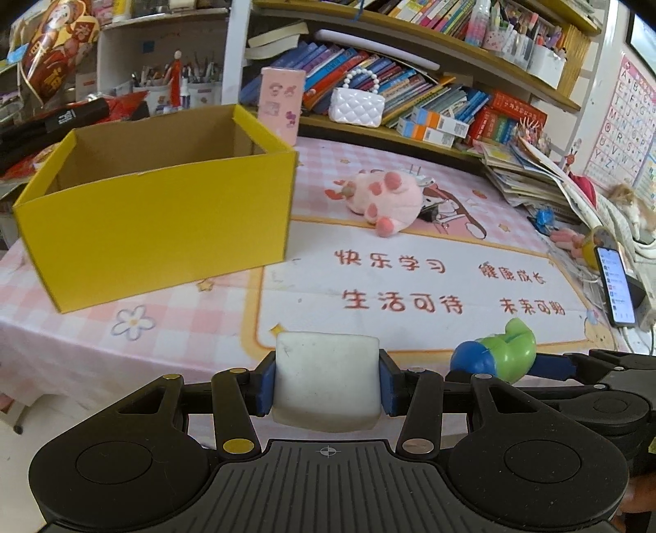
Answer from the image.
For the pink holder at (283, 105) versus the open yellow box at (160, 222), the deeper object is the pink holder.
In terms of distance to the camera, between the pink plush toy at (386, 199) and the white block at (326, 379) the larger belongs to the pink plush toy.
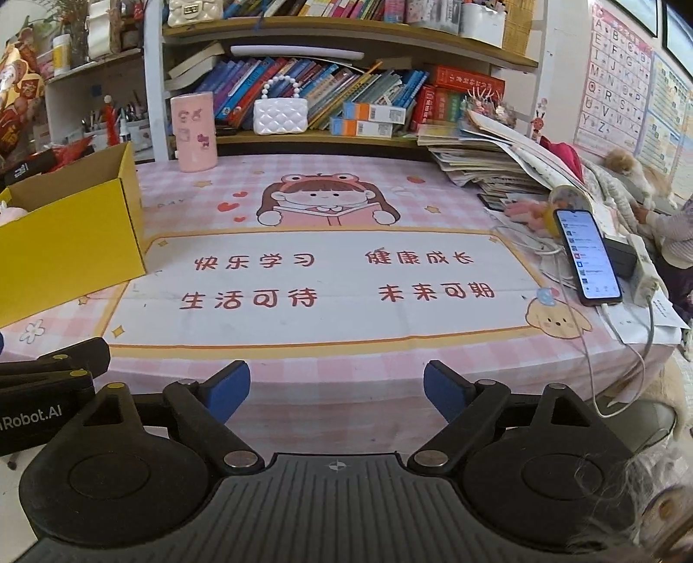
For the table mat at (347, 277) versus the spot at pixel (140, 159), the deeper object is the spot at pixel (140, 159).
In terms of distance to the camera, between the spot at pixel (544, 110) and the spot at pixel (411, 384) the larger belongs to the spot at pixel (544, 110).
